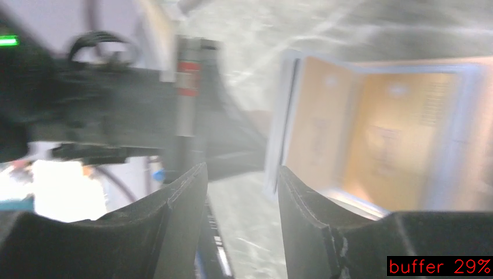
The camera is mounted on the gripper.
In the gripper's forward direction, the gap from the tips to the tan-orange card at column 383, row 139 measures 1 inch.
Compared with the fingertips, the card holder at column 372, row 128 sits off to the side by 4 inches to the right.
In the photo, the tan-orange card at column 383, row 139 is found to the right of the gripper.
